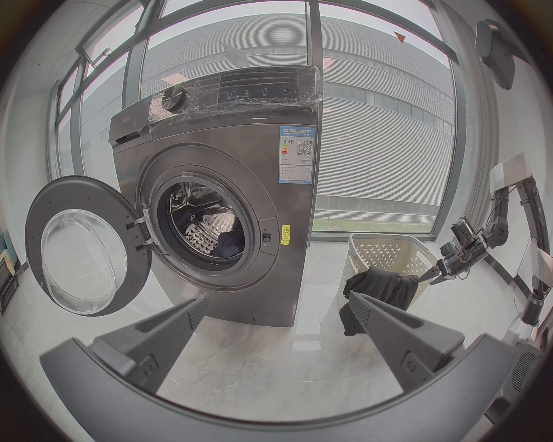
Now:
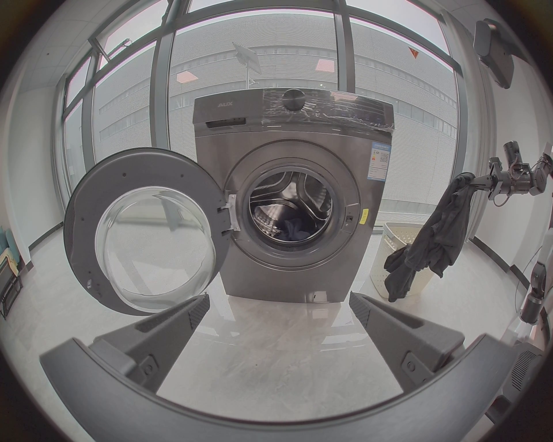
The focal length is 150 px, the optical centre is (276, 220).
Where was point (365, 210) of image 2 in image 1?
[286, 226]
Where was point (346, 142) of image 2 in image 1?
[242, 135]
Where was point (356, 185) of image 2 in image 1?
[265, 192]
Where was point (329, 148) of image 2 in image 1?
[218, 148]
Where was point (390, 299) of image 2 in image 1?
[347, 333]
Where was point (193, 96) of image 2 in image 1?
hidden
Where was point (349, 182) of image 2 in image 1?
[255, 190]
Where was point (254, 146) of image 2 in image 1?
[149, 158]
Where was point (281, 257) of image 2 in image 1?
[203, 275]
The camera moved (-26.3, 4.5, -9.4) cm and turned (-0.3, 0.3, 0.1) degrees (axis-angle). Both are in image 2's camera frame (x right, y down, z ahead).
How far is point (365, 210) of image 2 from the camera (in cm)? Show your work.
In image 1: (286, 226)
Lens distortion: too large to triangulate
Depth: about 43.2 cm
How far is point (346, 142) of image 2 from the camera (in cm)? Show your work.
In image 1: (242, 135)
Lens distortion: too large to triangulate
Depth: about 35.4 cm
